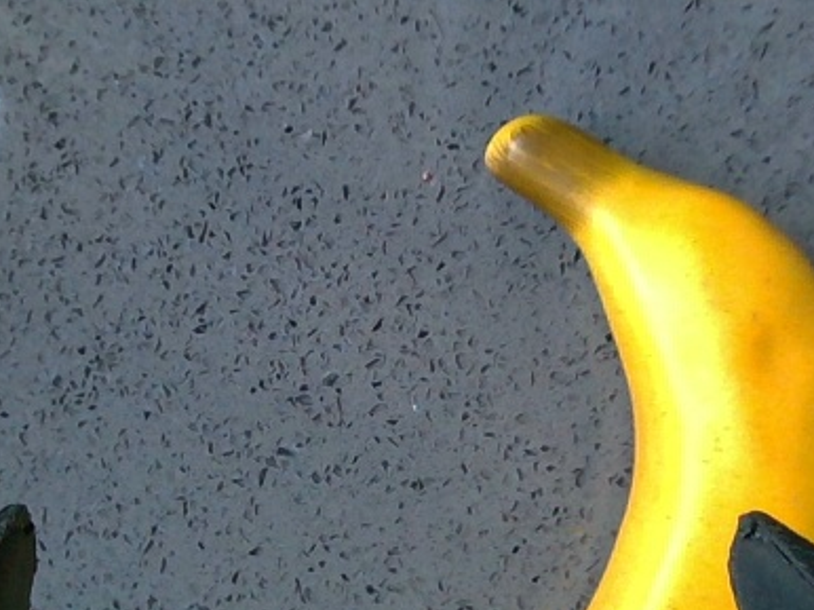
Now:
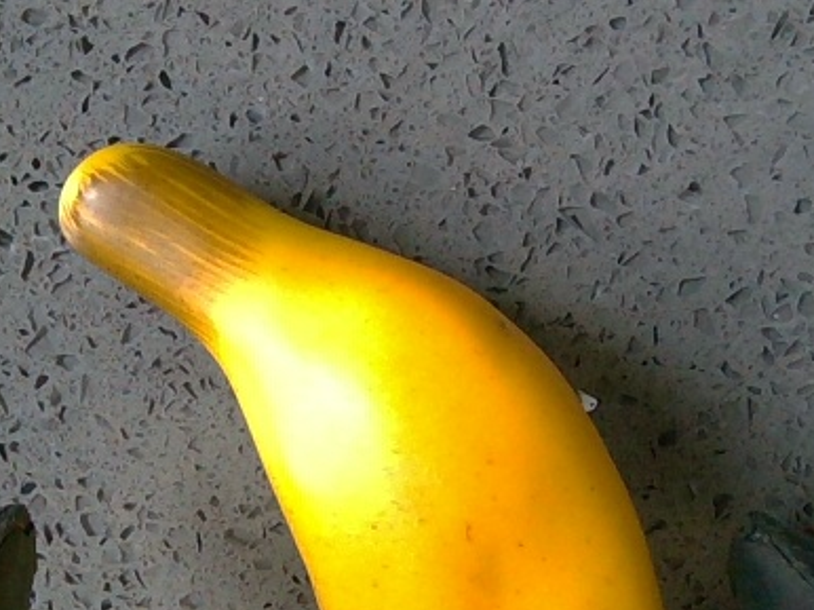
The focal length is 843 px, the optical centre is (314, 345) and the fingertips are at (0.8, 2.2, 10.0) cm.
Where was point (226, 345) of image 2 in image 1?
[599, 223]
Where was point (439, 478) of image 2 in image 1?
[735, 286]
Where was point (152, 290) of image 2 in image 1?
[551, 196]
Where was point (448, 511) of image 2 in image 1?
[741, 304]
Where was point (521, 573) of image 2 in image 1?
[784, 341]
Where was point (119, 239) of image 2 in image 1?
[535, 163]
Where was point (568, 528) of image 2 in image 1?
[810, 322]
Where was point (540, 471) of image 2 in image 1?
[796, 289]
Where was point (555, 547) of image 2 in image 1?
[804, 332]
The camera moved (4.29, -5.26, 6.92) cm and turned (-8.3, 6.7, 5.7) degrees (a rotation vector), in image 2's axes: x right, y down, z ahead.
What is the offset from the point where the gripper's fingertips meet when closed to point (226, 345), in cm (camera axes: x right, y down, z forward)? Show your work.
In image 1: (599, 223)
Lens distortion: small
Without the rotation = (599, 223) rotated by (8.3, -6.7, -5.7) degrees = (481, 77)
Disparity in y = 77 - 345 = -268 px
Pixels from centre = 77 - 345 = -268 px
Depth = (focal length * move down - pixels from centre * move ahead) / disparity = (843 * (-5.26) - (-268) * 6.92) / (-268) = (-4434.18 - (-1854.56)) / (-268) = -2579.62 / (-268) = 9.6 cm
Right of the camera = (x - centre x) * depth / focal length = (226 - 314) * 9.6 / 843 = -1.0 cm
Down from the camera = (y - centre y) * depth / focal length = (345 - 345) * 9.6 / 843 = 0.0 cm
Offset = (right, down, depth) - fingertips = (-1.0, 0.0, 9.6) - (0.8, 2.2, 10.0) = (-1.8, -2.2, -0.4) cm
Would closing now pinch that exact spot? no
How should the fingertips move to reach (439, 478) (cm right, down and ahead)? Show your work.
In image 1: (735, 286)
Lens distortion: small
Without the rotation = (735, 286) rotated by (8.3, -6.7, -5.7) degrees = (613, 131)
Disparity in y = 131 - 478 = -347 px
Pixels from centre = 131 - 345 = -214 px
Depth = (focal length * move down - pixels from centre * move ahead) / disparity = (843 * (-5.26) - (-214) * 6.92) / (-347) = (-4434.18 - (-1480.88)) / (-347) = -2953.3 / (-347) = 8.5 cm
Right of the camera = (x - centre x) * depth / focal length = (439 - 314) * 8.5 / 843 = 1.3 cm
Down from the camera = (y - centre y) * depth / focal length = (478 - 345) * 8.5 / 843 = 1.3 cm
Offset = (right, down, depth) - fingertips = (1.3, 1.3, 8.5) - (0.8, 2.2, 10.0) = (0.5, -0.9, -1.5) cm
Would closing now pinch that exact spot? maybe
